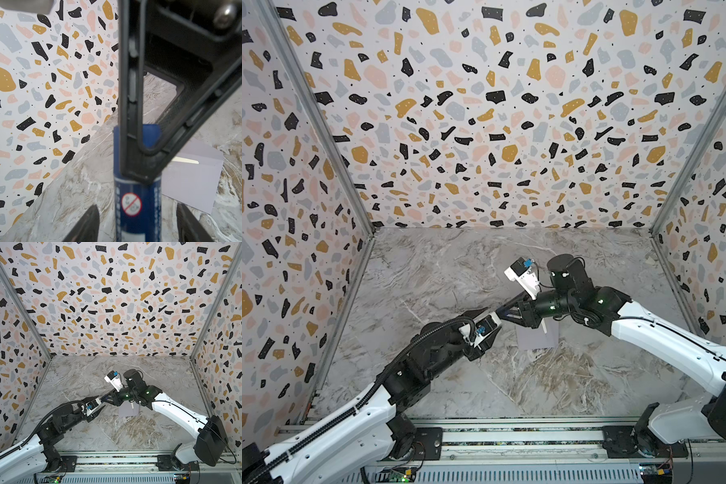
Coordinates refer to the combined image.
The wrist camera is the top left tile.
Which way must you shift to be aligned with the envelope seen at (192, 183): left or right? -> right
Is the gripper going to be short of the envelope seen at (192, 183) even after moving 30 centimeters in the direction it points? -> no
